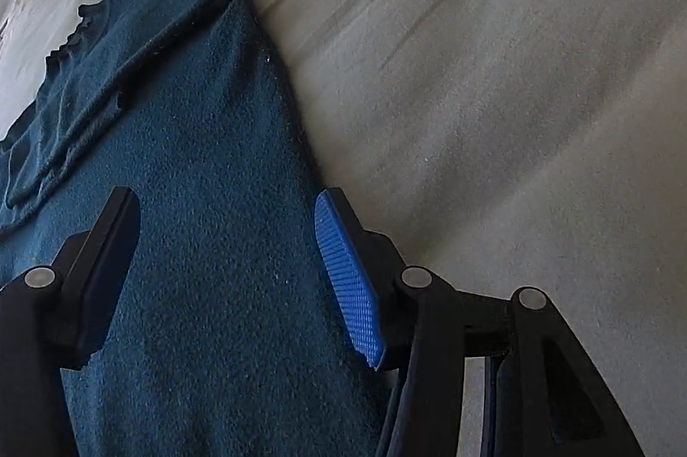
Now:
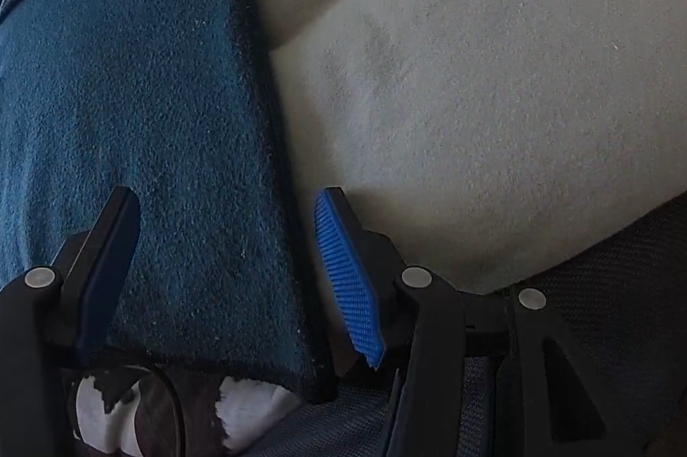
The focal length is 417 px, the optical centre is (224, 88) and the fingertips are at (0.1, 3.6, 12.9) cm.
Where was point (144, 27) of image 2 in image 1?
[212, 266]
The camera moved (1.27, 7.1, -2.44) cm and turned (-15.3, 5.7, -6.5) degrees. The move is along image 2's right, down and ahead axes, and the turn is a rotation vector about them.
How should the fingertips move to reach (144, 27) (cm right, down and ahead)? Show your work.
Same point in image 1: (212, 266)
Lens distortion: too large to triangulate
Depth ≈ 24.7 cm
Right of the camera ≈ -4.9 cm
Down from the camera ≈ -3.7 cm
From the fingertips = (right, down, depth) - fingertips = (-4.9, -3.7, 24.7) - (0.1, 3.6, 12.9) = (-5.0, -7.3, 11.8) cm
Is that point where the fingertips would close? no
